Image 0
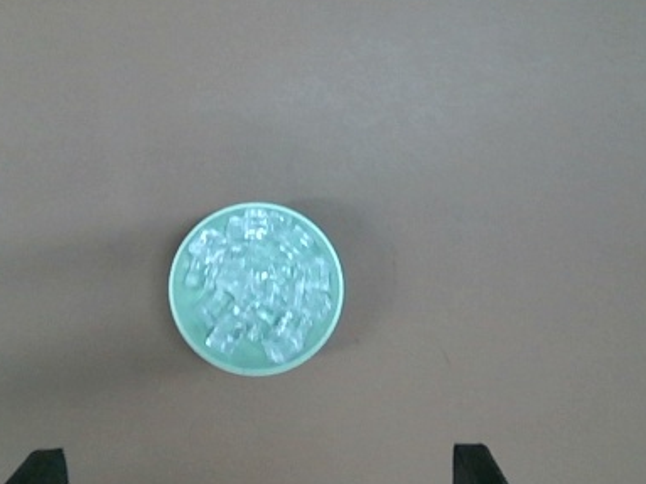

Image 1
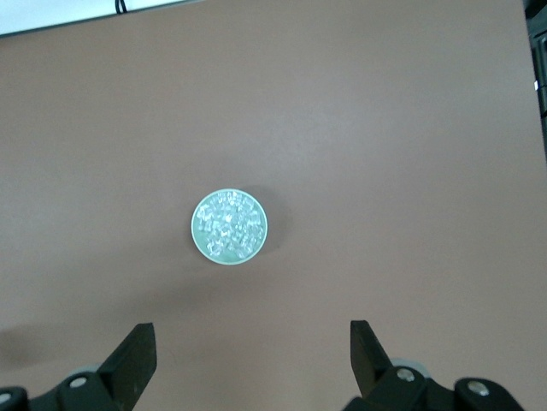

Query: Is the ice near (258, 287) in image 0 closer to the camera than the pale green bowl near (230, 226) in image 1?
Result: Yes
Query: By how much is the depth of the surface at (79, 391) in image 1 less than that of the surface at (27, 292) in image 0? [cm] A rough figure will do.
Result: 45 centimeters
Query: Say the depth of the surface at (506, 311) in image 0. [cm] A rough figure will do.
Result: 57 centimeters
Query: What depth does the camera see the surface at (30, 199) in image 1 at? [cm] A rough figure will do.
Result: 61 centimeters
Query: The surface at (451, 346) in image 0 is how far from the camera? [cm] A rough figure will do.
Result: 57 centimeters
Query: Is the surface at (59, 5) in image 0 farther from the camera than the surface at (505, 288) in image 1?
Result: No
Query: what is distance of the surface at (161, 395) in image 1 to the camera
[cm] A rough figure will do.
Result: 66 centimeters
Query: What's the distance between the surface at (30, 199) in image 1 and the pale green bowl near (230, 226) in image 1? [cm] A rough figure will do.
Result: 38 centimeters
